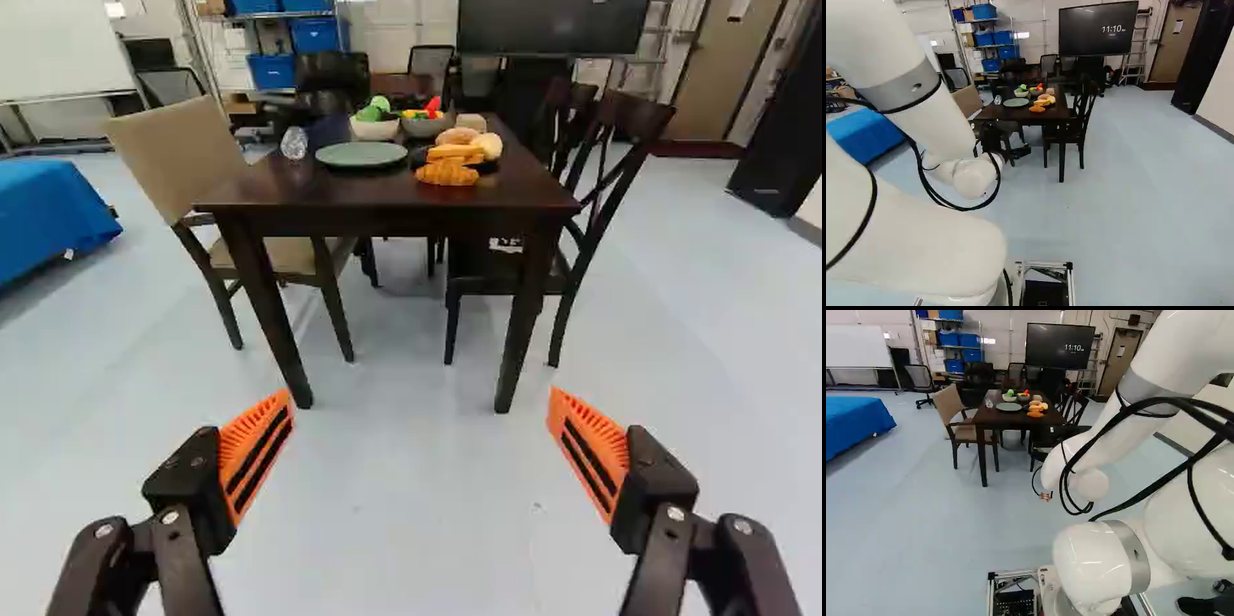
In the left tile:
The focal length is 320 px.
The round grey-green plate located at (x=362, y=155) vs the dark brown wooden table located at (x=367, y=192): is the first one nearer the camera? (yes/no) no
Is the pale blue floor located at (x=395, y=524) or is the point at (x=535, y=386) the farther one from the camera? the point at (x=535, y=386)
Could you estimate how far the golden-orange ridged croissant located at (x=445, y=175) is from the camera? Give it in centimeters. 71.4 cm
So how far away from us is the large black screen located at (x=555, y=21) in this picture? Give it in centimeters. 307.1 cm
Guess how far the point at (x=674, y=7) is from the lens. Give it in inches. 137.8 in
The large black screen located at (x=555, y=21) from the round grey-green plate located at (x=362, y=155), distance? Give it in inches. 137.9 in
